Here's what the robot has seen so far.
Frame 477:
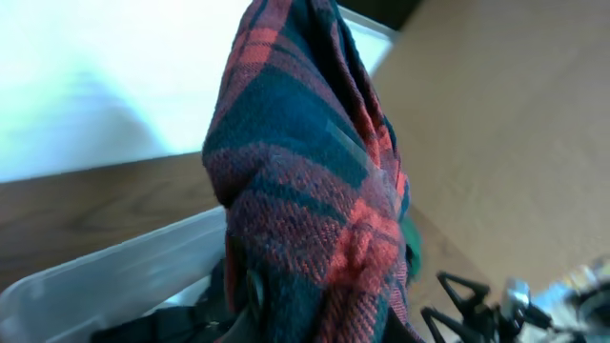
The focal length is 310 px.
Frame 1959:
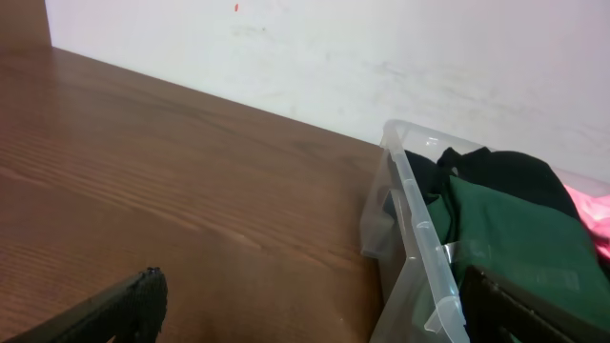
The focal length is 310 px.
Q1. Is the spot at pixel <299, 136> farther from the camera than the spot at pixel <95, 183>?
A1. Yes.

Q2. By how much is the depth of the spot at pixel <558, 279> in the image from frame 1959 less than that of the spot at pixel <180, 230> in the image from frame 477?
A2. 0.191 metres.

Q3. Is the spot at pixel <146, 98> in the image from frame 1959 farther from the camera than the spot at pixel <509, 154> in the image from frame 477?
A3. No.

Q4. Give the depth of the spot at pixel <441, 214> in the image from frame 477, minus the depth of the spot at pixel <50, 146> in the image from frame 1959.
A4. 0.640 metres.

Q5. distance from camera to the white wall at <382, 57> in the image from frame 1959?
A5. 0.535 metres.

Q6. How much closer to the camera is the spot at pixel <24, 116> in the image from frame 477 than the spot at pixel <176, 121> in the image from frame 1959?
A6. 0.100 metres.

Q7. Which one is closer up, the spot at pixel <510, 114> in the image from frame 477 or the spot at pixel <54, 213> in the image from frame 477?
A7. The spot at pixel <54, 213> in the image from frame 477.

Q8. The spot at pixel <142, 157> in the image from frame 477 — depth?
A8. 0.591 metres.

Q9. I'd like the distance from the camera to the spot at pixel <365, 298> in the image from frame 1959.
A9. 0.305 metres.

